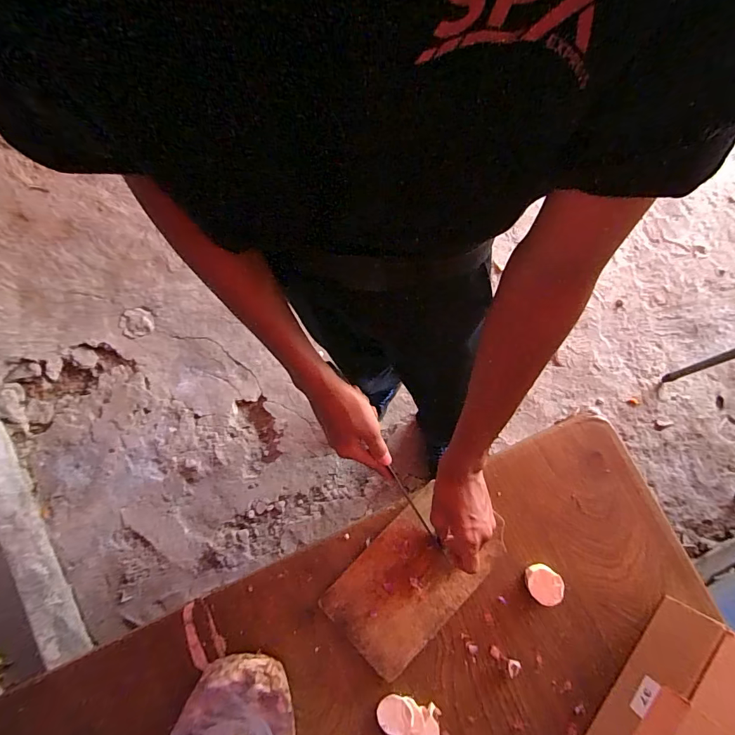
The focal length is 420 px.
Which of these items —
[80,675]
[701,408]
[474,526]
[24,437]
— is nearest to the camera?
[474,526]

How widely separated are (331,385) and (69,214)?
5.394ft

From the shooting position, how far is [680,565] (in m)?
0.517

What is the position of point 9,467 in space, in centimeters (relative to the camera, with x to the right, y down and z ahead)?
(-111.3, 32.1, 139.1)

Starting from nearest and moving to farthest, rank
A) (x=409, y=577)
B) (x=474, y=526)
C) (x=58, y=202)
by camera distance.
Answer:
(x=474, y=526), (x=409, y=577), (x=58, y=202)

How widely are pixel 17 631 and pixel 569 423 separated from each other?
5.053 feet

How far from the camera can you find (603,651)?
50.4 cm

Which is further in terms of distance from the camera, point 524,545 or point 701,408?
point 701,408

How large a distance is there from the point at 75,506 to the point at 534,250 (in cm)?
160.2

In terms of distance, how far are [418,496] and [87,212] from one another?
1.644m

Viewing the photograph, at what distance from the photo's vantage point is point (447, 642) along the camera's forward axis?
1.734 feet

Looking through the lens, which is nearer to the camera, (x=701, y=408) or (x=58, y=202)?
(x=701, y=408)

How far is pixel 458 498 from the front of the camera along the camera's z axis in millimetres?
461

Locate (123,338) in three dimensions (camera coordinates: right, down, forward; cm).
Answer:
(-81.7, -9.3, 148.3)

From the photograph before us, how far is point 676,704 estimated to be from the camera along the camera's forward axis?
1.321ft

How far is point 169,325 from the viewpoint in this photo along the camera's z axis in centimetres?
148.9

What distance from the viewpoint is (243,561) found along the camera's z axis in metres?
1.288

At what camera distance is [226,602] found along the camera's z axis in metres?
0.574

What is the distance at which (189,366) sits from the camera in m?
1.457

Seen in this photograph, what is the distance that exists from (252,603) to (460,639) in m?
0.283

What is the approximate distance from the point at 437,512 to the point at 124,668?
493 millimetres

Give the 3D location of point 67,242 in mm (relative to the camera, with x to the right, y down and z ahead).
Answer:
(-1057, -439, 1586)

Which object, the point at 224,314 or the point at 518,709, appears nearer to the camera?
the point at 518,709
